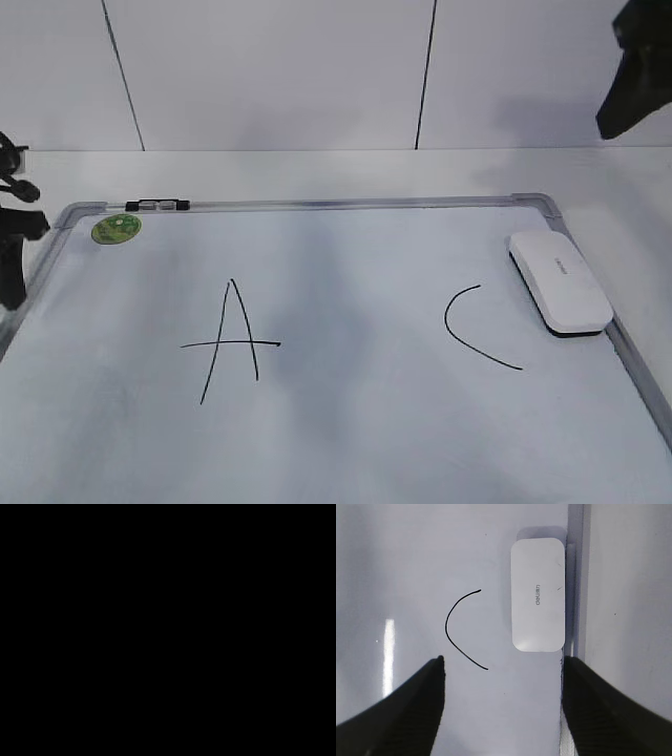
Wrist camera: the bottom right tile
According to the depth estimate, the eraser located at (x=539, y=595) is 11.4 inches from the camera.
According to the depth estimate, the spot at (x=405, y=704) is 3.1 inches from the camera.
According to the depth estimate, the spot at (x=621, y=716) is 2.9 inches from the camera.
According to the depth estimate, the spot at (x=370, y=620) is 13.9 inches from the camera.
